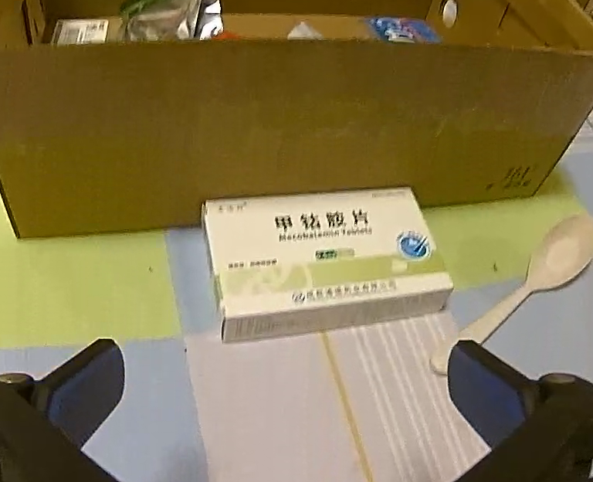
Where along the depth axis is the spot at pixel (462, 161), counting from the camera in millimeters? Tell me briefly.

Estimated at 319 millimeters.

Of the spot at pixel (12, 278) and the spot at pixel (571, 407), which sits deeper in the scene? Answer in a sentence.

The spot at pixel (12, 278) is the more distant one.

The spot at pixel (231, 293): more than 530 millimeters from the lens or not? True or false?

False

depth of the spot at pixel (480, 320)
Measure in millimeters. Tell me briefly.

Roughly 308 millimeters from the viewpoint.

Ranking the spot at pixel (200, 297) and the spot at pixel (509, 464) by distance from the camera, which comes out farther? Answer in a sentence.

The more distant is the spot at pixel (200, 297).

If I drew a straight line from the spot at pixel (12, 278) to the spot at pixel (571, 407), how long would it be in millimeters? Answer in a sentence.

I'd say 270 millimeters.

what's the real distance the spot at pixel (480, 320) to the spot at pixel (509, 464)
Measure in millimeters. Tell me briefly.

Roughly 248 millimeters.

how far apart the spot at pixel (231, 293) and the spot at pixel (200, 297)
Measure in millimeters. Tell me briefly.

approx 31 millimeters

